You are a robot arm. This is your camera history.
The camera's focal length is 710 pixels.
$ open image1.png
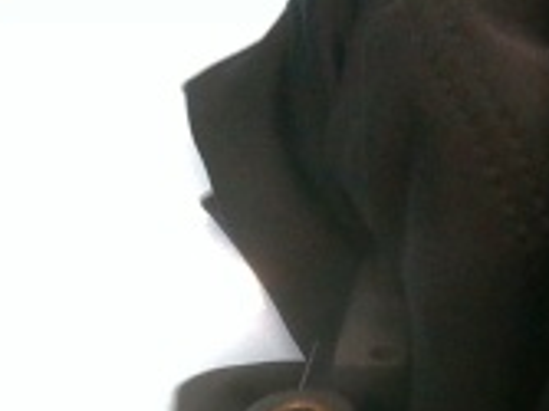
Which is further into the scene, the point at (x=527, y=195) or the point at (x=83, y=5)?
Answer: the point at (x=83, y=5)
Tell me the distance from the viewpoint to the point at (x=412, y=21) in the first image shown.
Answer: 3.4 inches
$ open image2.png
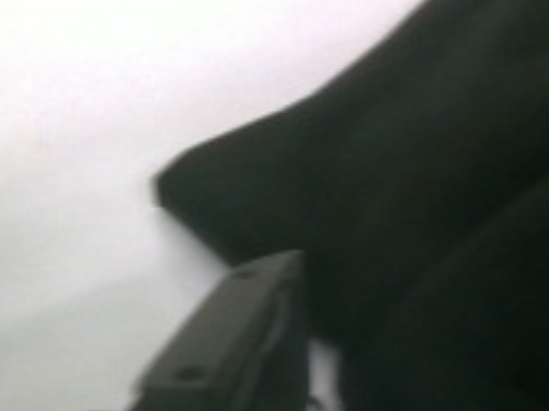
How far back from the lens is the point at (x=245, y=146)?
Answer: 6.0 inches
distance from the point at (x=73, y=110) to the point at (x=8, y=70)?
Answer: 0.8 inches
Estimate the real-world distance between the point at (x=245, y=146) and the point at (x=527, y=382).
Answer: 3.0 inches
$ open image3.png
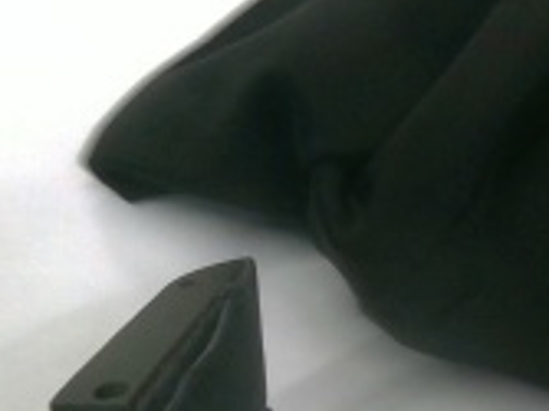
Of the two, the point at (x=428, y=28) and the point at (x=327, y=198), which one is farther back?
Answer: the point at (x=428, y=28)
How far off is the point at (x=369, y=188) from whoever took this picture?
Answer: 5.3 inches
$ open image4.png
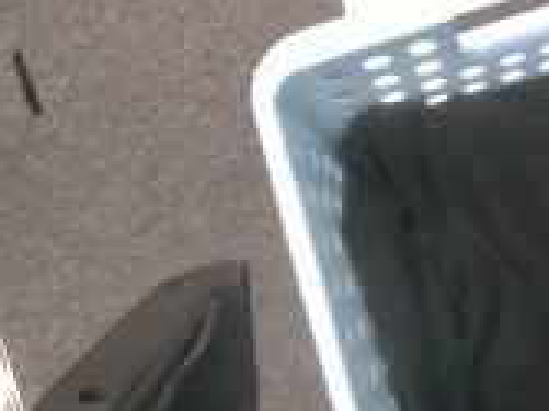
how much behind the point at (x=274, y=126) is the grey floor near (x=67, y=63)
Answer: 35.1 inches
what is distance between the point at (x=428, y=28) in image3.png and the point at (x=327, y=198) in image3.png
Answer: 2.2 inches
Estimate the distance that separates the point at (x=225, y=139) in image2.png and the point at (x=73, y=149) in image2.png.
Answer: 1.3 inches
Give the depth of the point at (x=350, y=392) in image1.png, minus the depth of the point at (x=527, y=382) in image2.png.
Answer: -0.9 inches
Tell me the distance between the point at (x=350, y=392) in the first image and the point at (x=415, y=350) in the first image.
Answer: 0.4 inches
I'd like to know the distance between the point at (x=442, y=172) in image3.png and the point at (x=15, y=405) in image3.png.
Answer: 3.3 inches
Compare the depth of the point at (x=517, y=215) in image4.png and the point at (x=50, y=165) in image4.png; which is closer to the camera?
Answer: the point at (x=517, y=215) in image4.png
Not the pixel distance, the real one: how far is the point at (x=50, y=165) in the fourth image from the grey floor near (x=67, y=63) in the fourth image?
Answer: 5.8 inches
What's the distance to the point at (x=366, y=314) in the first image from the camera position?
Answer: 3.5 inches
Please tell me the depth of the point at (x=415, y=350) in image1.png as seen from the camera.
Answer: 3.0 inches
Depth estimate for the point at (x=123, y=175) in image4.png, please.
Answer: 41.7 inches
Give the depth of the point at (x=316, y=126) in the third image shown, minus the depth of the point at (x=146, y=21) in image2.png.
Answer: -1.7 inches
